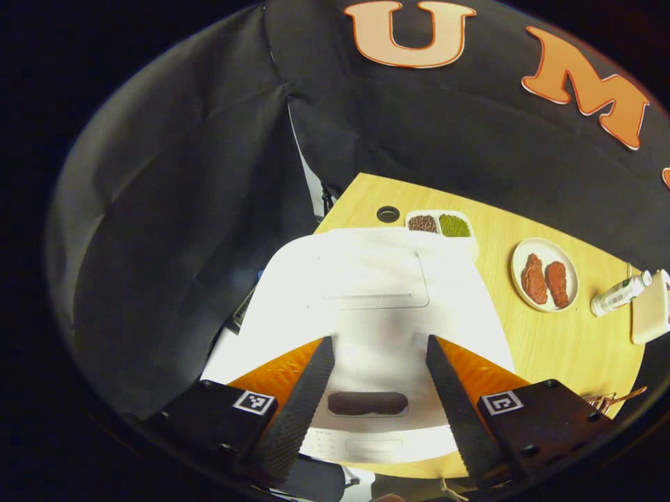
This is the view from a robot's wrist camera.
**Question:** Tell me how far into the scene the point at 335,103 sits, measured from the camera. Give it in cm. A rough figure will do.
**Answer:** 59cm.

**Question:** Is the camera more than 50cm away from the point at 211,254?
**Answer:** Yes.

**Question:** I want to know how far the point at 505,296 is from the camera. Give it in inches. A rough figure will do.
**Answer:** 14in.

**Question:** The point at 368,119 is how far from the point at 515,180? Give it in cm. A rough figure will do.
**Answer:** 48cm.

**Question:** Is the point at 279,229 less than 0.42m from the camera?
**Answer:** No.

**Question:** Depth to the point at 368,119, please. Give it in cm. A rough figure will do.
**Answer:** 58cm.

